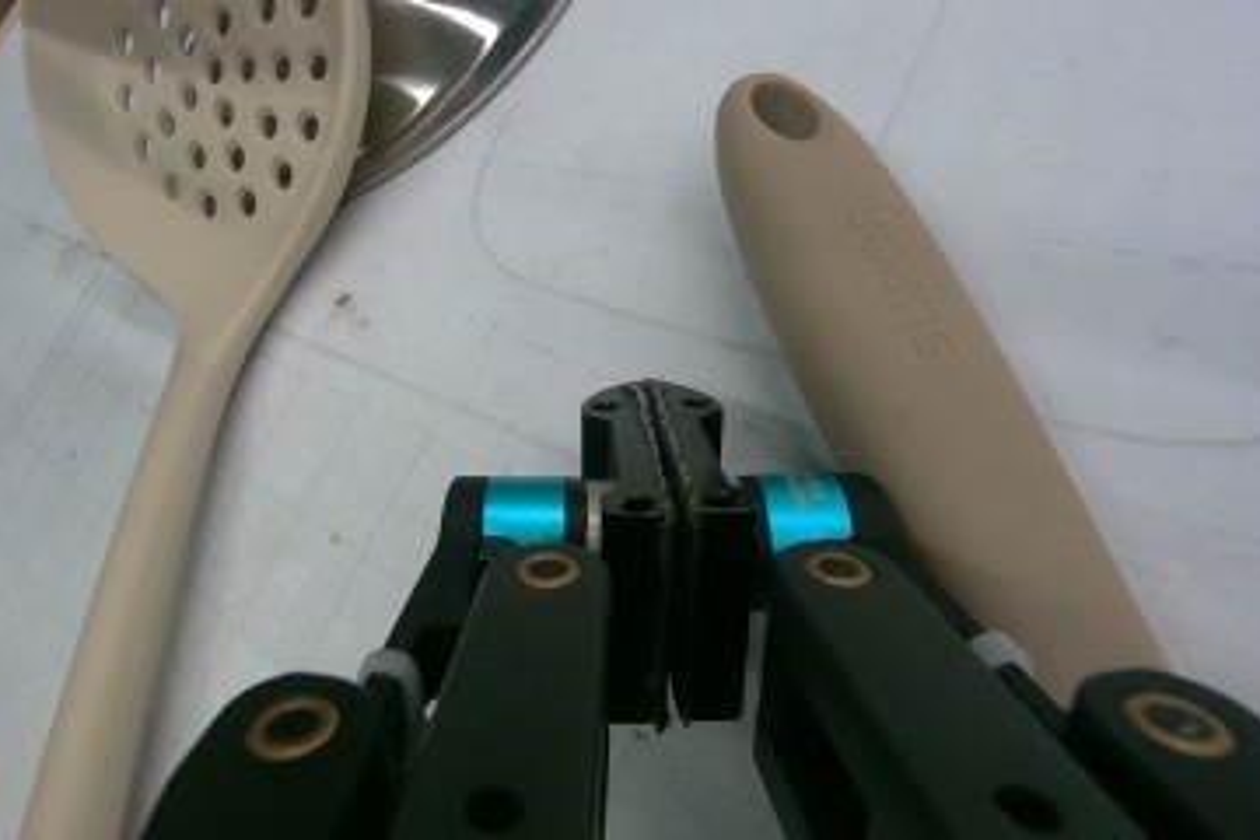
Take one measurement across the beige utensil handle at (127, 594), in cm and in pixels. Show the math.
Real size: about 1.3 cm
Edge pixels: (98, 586), (172, 607)
Size in the image = sqrt((172 - 98)^2 + (607 - 586)^2) = 77 px
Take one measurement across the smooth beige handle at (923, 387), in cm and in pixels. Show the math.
Real size: about 2.2 cm
Edge pixels: (830, 440), (995, 348)
Size in the image = sqrt((995 - 830)^2 + (440 - 348)^2) = 189 px
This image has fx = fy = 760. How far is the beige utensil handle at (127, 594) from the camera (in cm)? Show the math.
Depth = focal length * real size / size in the image = 760 * 1.3 / 77 = 12.8 cm
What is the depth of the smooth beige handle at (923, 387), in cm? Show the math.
Depth = focal length * real size / size in the image = 760 * 2.2 / 189 = 8.8 cm
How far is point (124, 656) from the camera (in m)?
0.133
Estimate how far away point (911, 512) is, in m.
0.079
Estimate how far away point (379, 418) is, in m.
0.144
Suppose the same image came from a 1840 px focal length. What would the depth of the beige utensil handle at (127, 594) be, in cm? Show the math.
Depth = focal length * real size / size in the image = 1840 * 1.3 / 77 = 31.1 cm
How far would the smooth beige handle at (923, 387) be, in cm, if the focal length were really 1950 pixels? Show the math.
Depth = focal length * real size / size in the image = 1950 * 2.2 / 189 = 22.7 cm
